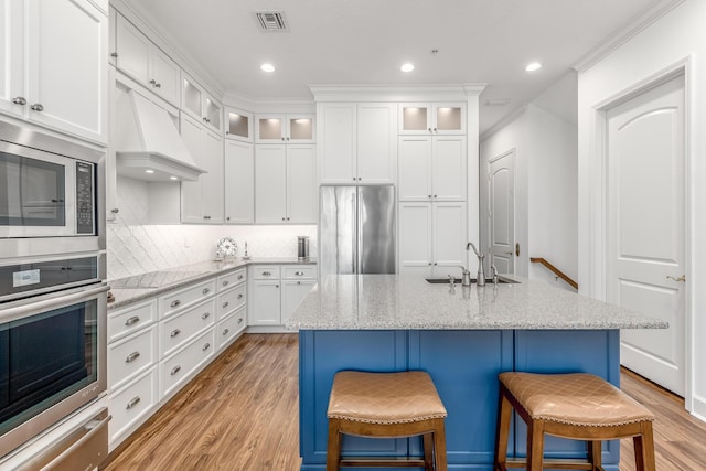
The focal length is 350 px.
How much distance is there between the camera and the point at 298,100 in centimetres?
457

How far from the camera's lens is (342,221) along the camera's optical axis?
4.02 meters

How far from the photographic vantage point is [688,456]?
6.44 ft

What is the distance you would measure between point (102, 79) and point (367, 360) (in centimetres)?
176

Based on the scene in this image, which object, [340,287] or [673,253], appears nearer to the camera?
[340,287]

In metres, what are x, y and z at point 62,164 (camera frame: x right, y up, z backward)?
(-1.10, 0.27, -1.33)

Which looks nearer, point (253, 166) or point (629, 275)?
point (629, 275)

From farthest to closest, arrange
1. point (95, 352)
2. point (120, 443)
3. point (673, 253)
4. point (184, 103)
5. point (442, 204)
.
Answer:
1. point (442, 204)
2. point (184, 103)
3. point (673, 253)
4. point (120, 443)
5. point (95, 352)

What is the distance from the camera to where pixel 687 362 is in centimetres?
247

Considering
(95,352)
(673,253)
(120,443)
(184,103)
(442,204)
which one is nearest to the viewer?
(95,352)

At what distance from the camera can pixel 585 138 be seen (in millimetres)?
3518

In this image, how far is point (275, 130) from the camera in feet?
15.2

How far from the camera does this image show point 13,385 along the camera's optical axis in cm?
118

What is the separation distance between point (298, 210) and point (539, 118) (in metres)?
3.43

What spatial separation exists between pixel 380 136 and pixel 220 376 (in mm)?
3065

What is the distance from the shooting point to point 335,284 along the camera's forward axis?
239cm

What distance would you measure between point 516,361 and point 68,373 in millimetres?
1952

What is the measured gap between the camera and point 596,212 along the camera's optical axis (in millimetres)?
3363

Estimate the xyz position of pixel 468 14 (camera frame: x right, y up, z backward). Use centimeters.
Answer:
(92, 177, -281)

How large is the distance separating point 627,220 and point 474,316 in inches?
99.7

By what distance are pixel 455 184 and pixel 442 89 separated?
1.13m

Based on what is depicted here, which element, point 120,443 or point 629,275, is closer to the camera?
point 120,443

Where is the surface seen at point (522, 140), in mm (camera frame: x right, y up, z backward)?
(2336, 1309, -4844)
